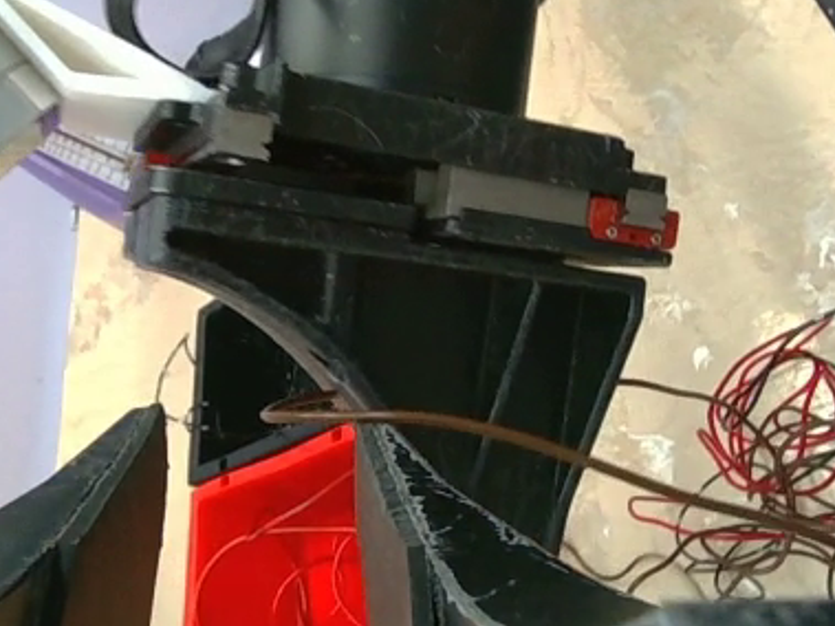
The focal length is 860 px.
Q1. Estimate how far from the lens the red bin @ x=272, y=569 is. Roughly is fine.
A1. 500 mm

